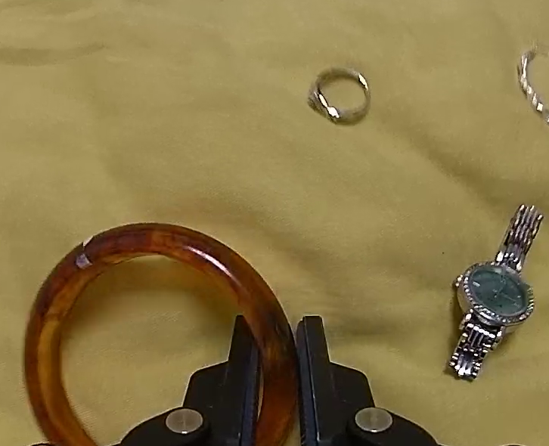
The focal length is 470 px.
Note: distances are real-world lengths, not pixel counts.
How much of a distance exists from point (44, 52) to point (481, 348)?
17.7 cm

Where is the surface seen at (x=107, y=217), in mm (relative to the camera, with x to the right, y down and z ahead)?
(-49, -1, 130)

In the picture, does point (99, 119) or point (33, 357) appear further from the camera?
point (99, 119)

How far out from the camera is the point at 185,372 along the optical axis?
0.12 m

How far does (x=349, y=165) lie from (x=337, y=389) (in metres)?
0.07

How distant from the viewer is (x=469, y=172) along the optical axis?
0.14 metres

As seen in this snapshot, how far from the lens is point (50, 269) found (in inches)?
4.89

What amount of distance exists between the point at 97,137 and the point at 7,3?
0.09 metres

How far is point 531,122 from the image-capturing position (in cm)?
14.7

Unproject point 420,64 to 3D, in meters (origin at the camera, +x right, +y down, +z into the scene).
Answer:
(0.052, -0.056, 0.154)

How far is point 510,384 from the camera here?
4.45 inches

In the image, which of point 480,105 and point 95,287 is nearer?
point 95,287

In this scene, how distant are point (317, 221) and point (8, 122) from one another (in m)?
0.11

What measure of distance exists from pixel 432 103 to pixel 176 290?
10.2 cm

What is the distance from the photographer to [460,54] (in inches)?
6.16

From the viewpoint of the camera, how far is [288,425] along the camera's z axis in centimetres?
10.5

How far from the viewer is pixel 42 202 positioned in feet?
0.43

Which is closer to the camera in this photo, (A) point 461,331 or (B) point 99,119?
(A) point 461,331

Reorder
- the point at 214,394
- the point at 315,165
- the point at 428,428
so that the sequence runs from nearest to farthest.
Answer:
the point at 214,394 → the point at 428,428 → the point at 315,165

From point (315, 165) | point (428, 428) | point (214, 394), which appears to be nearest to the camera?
point (214, 394)

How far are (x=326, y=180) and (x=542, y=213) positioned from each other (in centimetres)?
7.2

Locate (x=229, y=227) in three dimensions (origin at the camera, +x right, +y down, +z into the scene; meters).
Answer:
(-0.013, 0.001, 0.130)

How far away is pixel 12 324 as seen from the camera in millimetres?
119
